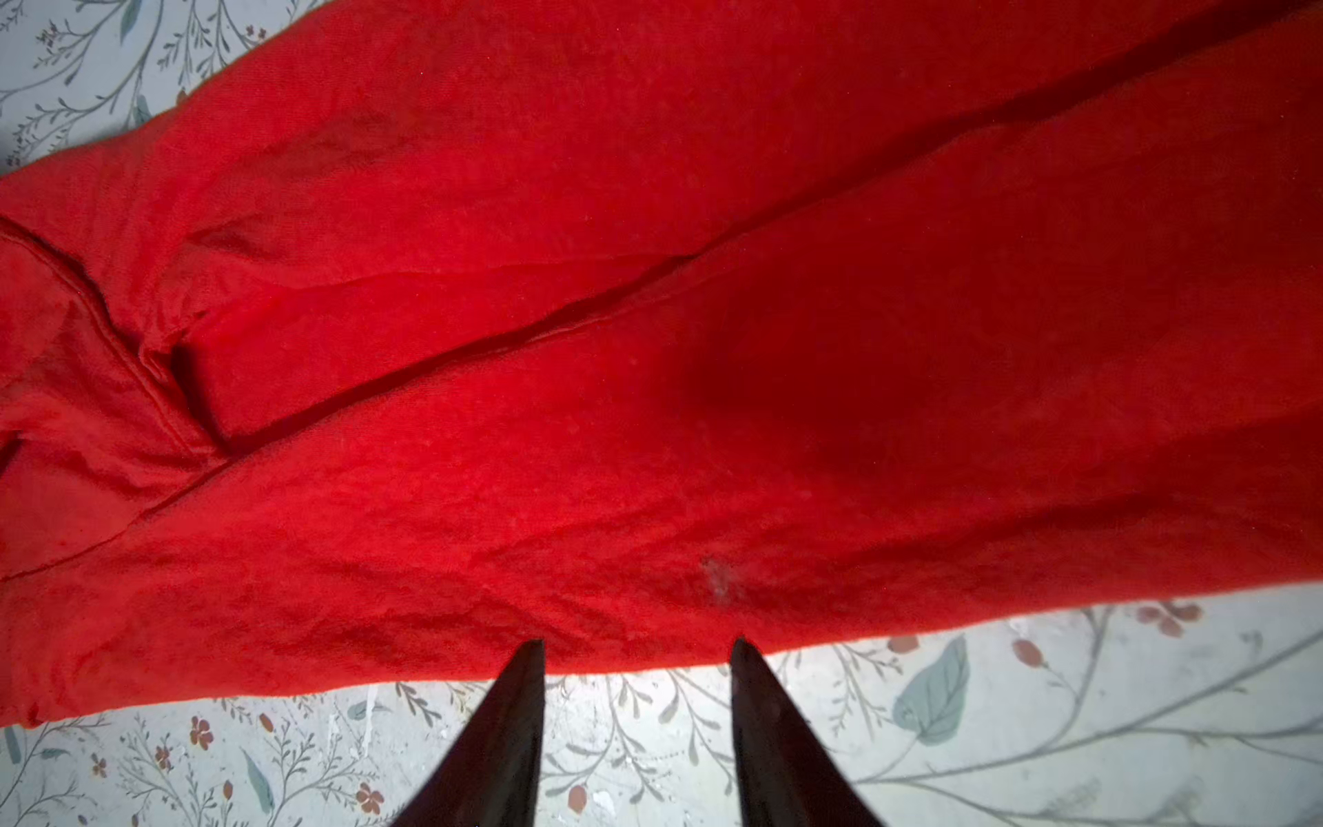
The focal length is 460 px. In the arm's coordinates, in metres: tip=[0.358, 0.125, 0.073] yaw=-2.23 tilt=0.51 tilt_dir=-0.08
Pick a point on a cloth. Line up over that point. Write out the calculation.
Cloth: pixel (631, 331)
Where the gripper would land: (683, 566)
Offset right in the image ≈ -0.015 m
Offset up in the image ≈ 0.069 m
Image right, in the arm's axes = (cos(yaw), sin(yaw)) = (cos(-2.23), sin(-2.23)) = (-0.612, -0.790)
Image up, in the arm's axes = (-sin(yaw), cos(yaw)) = (0.790, -0.612)
Move = offset right · image right + offset up · image up = -0.015 · (-0.612, -0.790) + 0.069 · (0.790, -0.612) = (0.064, -0.030) m
Target = tip + move = (0.358, 0.125) + (0.064, -0.030) = (0.422, 0.095) m
Distance to move = √(0.064² + (-0.030)²) = 0.071 m
Lined up before moving (within 0.02 m)? 0.071 ≥ 0.02, so no
